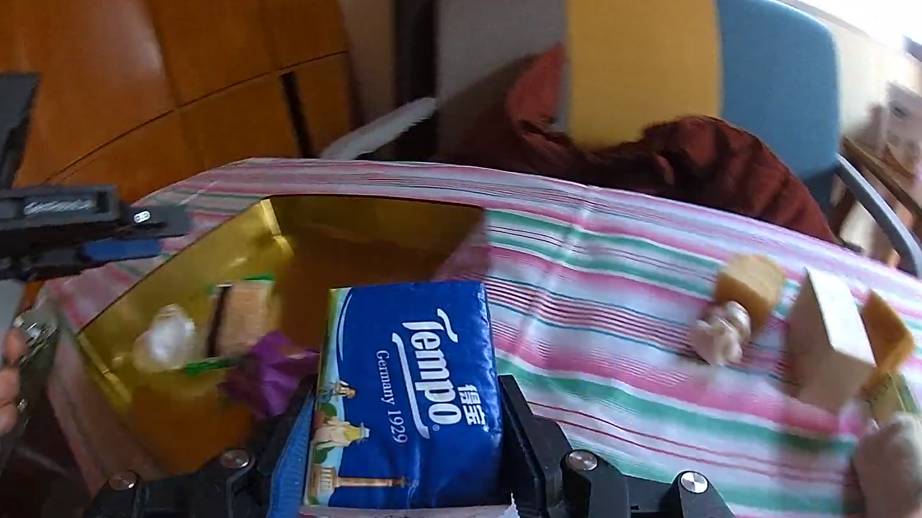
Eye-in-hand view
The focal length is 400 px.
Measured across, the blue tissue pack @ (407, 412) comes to 49 millimeters.
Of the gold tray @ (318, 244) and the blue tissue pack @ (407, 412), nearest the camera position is the blue tissue pack.
